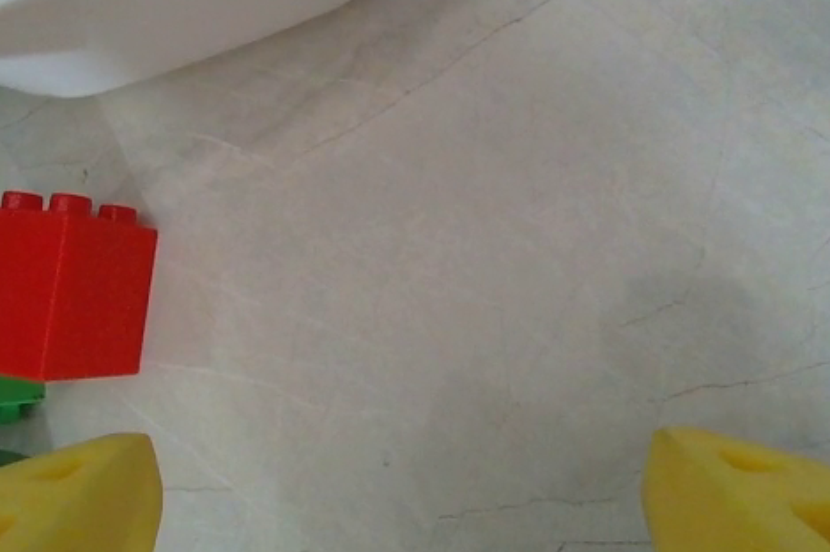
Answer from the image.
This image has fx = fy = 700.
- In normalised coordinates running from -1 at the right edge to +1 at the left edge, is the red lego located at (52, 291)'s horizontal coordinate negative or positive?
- Positive
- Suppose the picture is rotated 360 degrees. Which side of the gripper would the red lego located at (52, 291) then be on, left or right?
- Left
